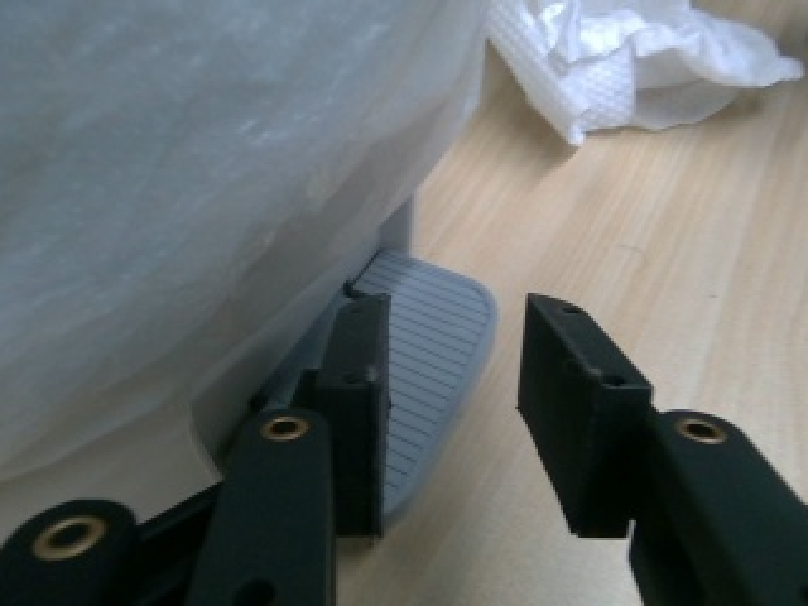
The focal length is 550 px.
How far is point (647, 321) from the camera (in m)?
0.171
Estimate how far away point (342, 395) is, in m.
0.072
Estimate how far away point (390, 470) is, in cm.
11.1
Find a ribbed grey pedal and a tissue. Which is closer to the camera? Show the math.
Ribbed grey pedal: pixel (443, 309), depth: about 13.7 cm
Tissue: pixel (642, 64), depth: about 21.8 cm
Depths: 13.7 < 21.8
Closer to the camera: ribbed grey pedal
